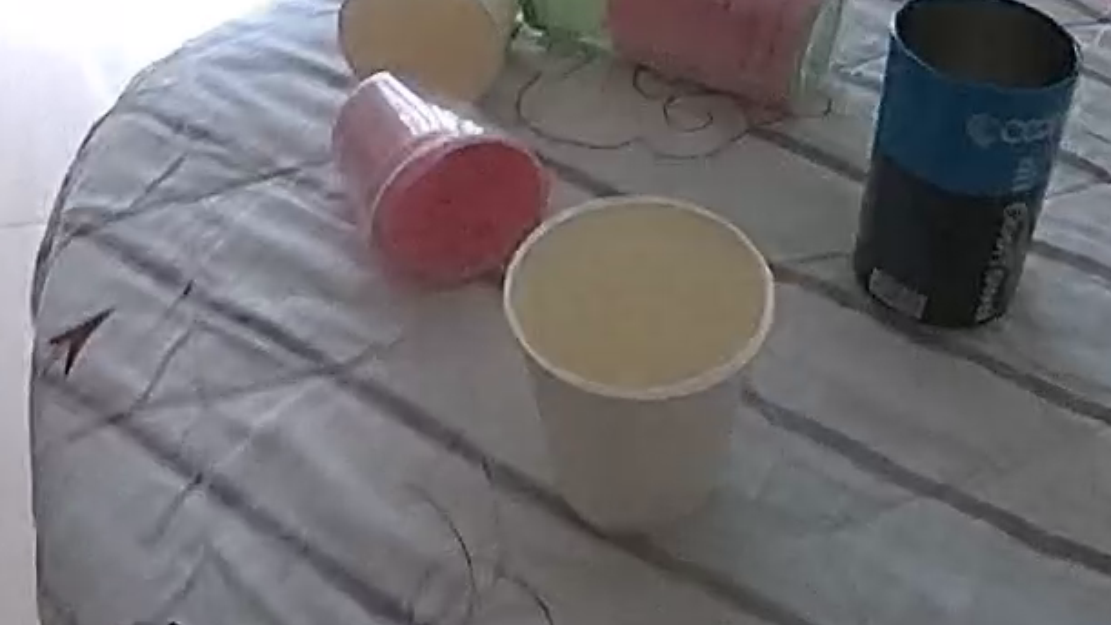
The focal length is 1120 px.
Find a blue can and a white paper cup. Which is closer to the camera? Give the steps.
Blue can: at (984, 188), depth ~ 35.1 cm
White paper cup: at (640, 309), depth ~ 31.4 cm
Depths: 31.4 < 35.1
Closer: white paper cup
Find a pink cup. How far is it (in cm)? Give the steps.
Position in the image: (439, 188)
Opposite edges: (388, 265), (465, 114)
Size in pixels = sqrt((465 - 388)**2 + (265 - 114)**2) = 169 px
True size ~ 6.0 cm
Depth = focal length * true size / size in pixels = 1120 * 6.0 / 169 = 39.8 cm
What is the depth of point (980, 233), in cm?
36.5
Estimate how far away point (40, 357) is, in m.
0.387
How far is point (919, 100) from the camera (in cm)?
34.2
